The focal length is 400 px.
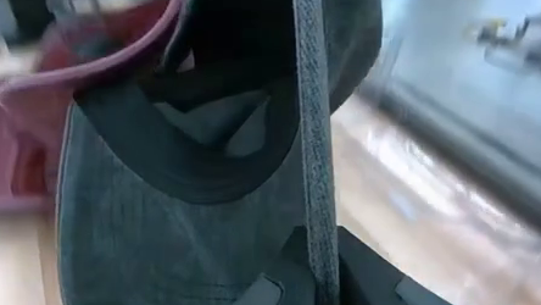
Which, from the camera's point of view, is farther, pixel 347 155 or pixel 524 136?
pixel 524 136

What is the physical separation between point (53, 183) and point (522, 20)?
378.6 centimetres

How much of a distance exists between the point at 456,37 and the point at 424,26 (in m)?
0.278

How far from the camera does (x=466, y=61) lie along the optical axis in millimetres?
2713

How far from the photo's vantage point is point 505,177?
396 millimetres

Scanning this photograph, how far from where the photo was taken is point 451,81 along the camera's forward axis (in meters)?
2.471

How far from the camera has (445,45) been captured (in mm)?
2905

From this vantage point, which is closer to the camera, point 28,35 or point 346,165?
point 346,165

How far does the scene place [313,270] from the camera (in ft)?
0.251

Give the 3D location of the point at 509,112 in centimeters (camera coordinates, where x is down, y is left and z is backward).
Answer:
(-22.3, -135.2, -219.2)

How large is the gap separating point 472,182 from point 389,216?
0.111 metres

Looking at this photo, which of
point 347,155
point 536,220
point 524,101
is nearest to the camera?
point 536,220

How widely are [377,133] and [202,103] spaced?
1.105 feet

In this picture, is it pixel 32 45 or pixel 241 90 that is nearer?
pixel 241 90

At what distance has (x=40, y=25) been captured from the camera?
62.8cm

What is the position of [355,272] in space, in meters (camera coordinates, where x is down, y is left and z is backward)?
(0.023, -0.016, -0.075)

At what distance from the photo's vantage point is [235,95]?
0.570 feet

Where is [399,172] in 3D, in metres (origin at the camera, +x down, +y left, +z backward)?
(0.022, -0.138, -0.419)

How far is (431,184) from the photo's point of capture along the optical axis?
405mm

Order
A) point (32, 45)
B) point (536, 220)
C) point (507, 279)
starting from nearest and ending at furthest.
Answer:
point (507, 279), point (536, 220), point (32, 45)

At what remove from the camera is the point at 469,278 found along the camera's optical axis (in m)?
0.315

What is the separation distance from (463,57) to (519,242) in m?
2.753

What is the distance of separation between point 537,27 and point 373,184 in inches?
134.64
